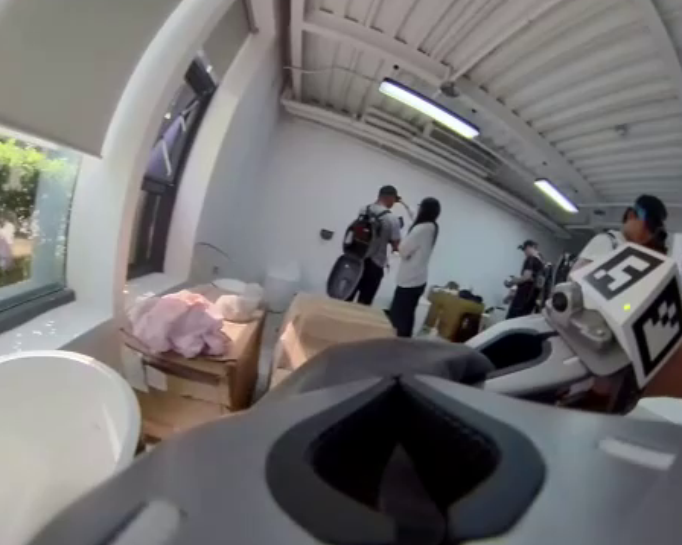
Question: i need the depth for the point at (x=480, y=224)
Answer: The camera is 129.8 in from the point at (x=480, y=224).

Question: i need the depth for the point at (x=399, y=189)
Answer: The camera is 122.5 in from the point at (x=399, y=189).

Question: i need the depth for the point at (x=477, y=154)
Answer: The camera is 97.3 in from the point at (x=477, y=154).

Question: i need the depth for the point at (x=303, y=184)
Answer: The camera is 117.4 in from the point at (x=303, y=184).

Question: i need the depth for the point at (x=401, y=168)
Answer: The camera is 120.2 in from the point at (x=401, y=168).

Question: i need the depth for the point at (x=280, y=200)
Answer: The camera is 117.3 in from the point at (x=280, y=200).

